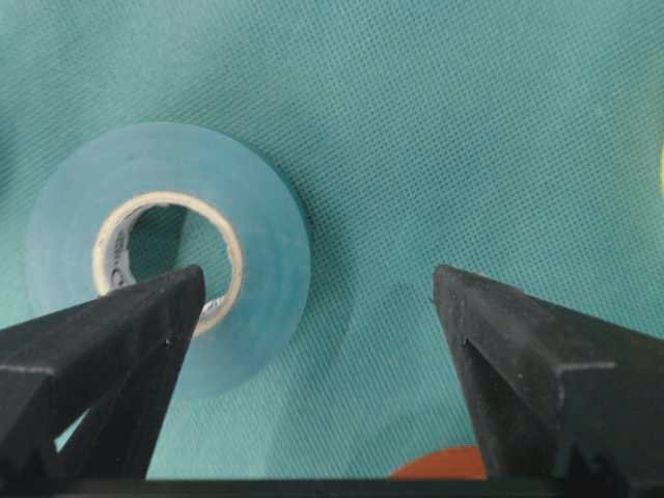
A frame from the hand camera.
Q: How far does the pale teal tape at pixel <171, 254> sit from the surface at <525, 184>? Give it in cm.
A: roughly 9.3 cm
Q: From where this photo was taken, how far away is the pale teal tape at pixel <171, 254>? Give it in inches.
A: Looks like 7.0 in.
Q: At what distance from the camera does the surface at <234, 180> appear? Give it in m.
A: Depth: 0.159 m.
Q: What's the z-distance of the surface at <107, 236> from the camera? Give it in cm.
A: 16.2 cm.
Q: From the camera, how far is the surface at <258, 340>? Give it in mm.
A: About 164 mm.
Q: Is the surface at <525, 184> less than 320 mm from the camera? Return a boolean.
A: True
